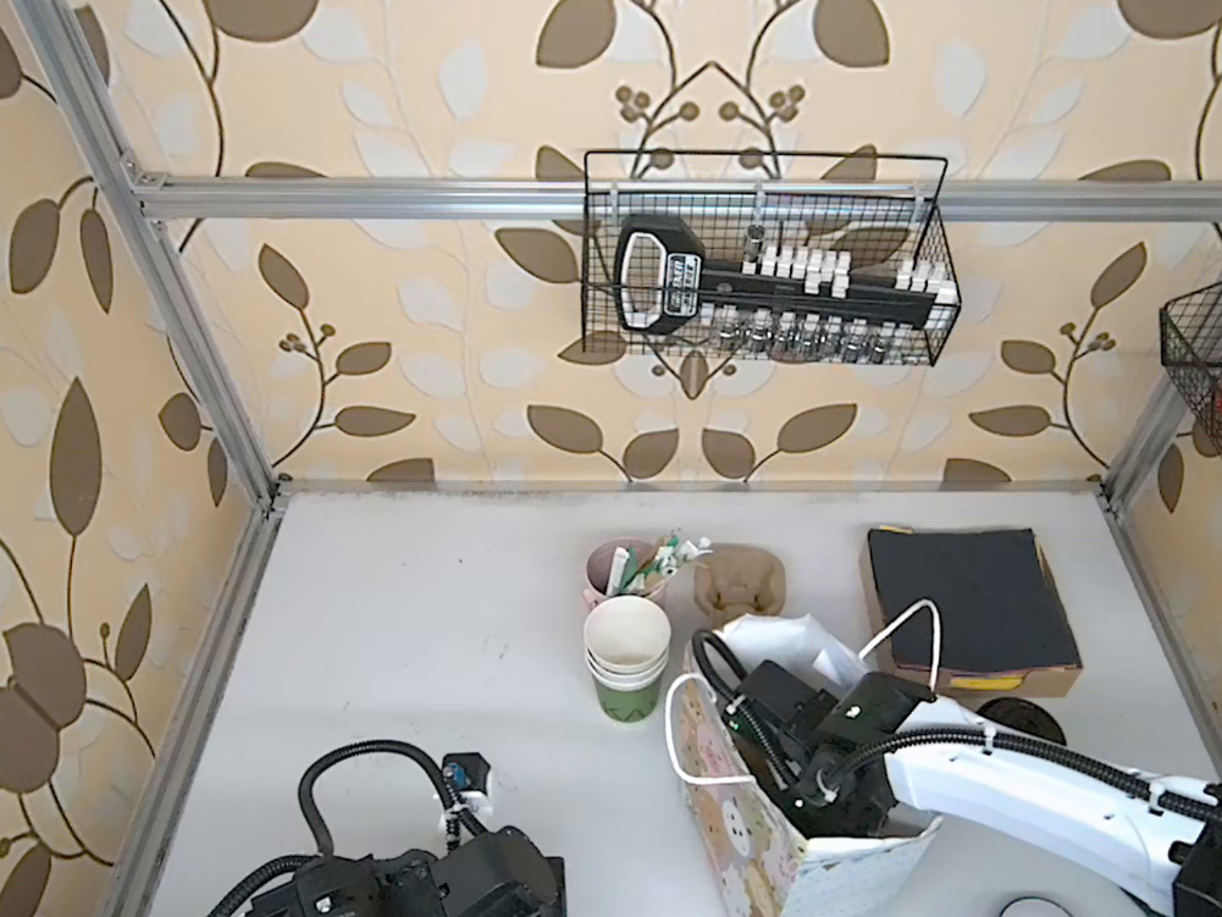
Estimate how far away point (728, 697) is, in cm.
68.2
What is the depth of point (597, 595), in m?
0.977
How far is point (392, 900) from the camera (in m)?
0.547
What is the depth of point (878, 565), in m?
1.070
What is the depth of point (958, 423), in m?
1.174
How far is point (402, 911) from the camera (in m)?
0.541
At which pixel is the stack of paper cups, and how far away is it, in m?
(625, 644), 0.967 m
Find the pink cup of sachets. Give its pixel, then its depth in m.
(614, 565), 0.900 m
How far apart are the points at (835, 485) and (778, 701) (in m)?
0.627
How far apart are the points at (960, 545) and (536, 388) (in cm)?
55.8
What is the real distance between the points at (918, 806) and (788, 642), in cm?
23.4
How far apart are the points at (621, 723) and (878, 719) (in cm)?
42.3
